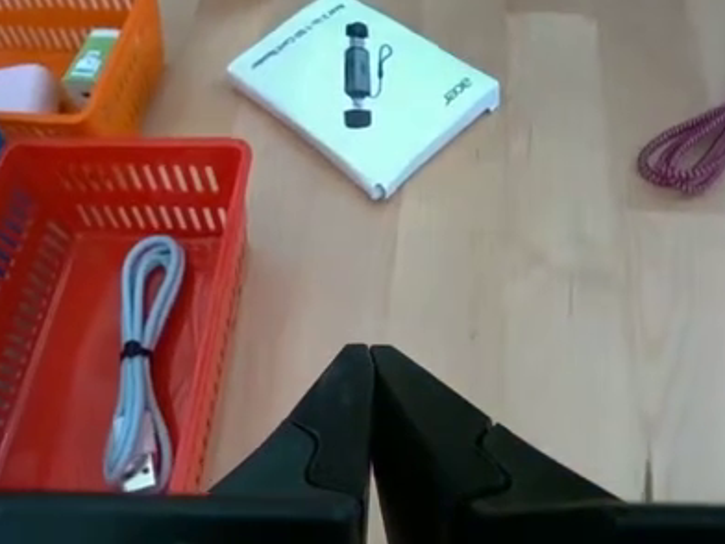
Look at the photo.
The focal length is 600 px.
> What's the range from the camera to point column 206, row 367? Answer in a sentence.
The range from the camera to point column 206, row 367 is 18 cm.
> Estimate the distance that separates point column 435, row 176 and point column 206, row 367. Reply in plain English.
Straight-line distance, point column 435, row 176 to point column 206, row 367: 15 cm.
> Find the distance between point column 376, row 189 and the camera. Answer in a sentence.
Point column 376, row 189 appears at a camera distance of 27 cm.
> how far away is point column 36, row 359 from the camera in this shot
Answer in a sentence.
The distance between the lens and point column 36, row 359 is 24 cm.
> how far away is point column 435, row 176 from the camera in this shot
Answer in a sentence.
Along the camera's viewing axis, point column 435, row 176 is 28 cm out.
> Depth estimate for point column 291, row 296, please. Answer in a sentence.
From the viewpoint of this photo, point column 291, row 296 is 25 cm away.
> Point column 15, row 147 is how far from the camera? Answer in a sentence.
The depth of point column 15, row 147 is 23 cm.
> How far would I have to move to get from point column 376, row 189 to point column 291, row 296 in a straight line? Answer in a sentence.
Measured point to point, point column 376, row 189 and point column 291, row 296 are 6 cm apart.
